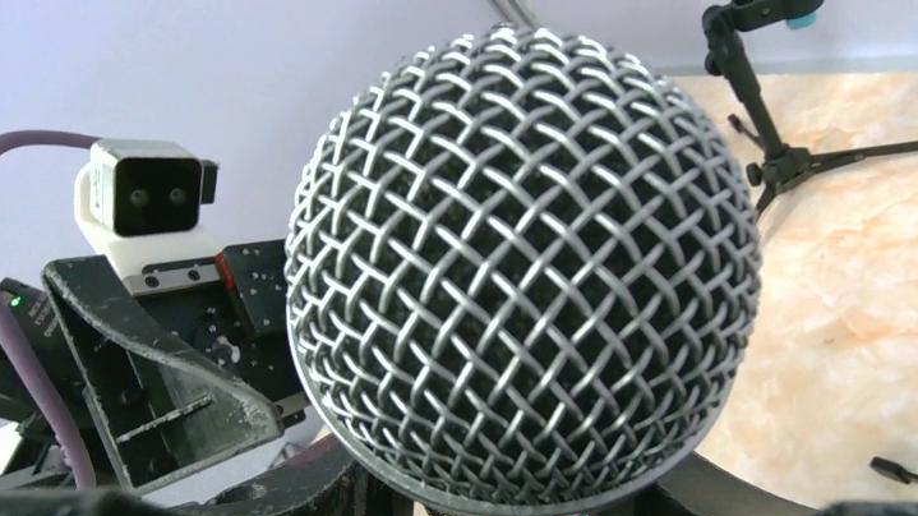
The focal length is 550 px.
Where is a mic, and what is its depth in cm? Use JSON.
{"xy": [525, 236], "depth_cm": 6.0}
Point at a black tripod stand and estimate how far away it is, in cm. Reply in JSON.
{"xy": [792, 165], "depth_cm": 47.4}
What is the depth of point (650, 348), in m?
0.063
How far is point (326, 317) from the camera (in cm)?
6.8
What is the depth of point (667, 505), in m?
0.071
